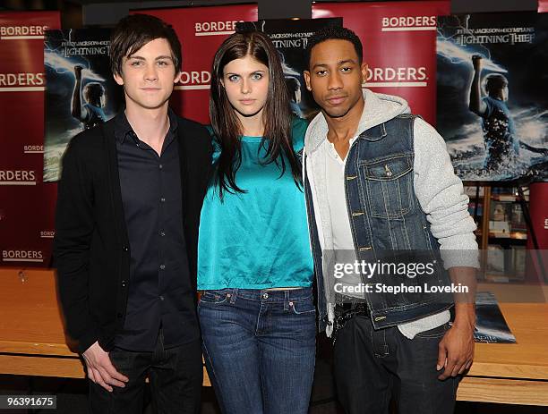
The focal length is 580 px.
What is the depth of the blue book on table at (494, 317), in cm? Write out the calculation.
Endpoints: (488, 292), (488, 343)
Real size ≈ 20.9 cm
Size in the image = 343 − 292 = 51 px
Depth = focal length × real size ÷ size in the image = 580 × 20.9 ÷ 51 = 237.7 cm
